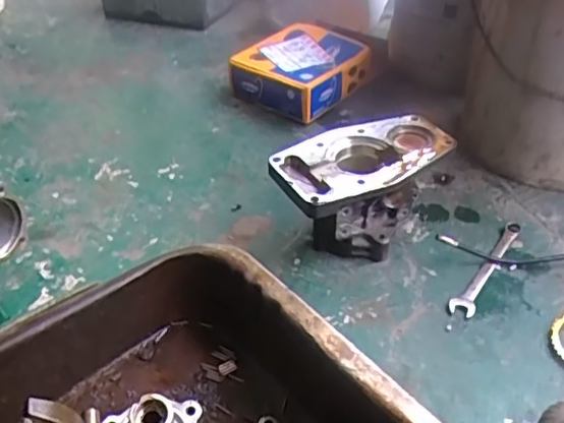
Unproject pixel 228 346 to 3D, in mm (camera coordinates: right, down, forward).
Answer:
(-51, 128, 555)

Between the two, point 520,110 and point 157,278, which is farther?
point 520,110

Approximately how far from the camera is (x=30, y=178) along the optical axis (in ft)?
2.607

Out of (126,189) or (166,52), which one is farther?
(166,52)

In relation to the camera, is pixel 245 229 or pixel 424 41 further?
pixel 424 41

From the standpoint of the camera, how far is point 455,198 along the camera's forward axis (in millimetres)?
753

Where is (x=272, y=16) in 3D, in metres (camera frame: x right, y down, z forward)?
(-0.017, -0.351, 1.055)

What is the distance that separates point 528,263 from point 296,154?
0.962 feet

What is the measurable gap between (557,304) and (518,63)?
0.267 m

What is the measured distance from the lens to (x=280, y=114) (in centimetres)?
88.2

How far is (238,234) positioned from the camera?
2.315 feet

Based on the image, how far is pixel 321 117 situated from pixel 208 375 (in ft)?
1.537

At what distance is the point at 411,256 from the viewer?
67.5 cm

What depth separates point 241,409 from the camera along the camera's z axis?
1.721 ft

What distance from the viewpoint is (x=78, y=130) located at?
87.2 centimetres

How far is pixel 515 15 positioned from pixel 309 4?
16.37 inches

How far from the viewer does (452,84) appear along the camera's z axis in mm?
937

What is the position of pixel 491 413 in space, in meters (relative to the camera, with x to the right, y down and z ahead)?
(0.189, 0.183, 0.530)

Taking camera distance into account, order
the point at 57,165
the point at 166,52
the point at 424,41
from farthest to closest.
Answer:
the point at 166,52
the point at 424,41
the point at 57,165

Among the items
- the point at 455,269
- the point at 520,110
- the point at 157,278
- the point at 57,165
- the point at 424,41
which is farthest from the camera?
the point at 424,41

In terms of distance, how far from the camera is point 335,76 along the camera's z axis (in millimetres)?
853

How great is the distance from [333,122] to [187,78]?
268mm

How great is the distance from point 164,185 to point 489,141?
453 mm
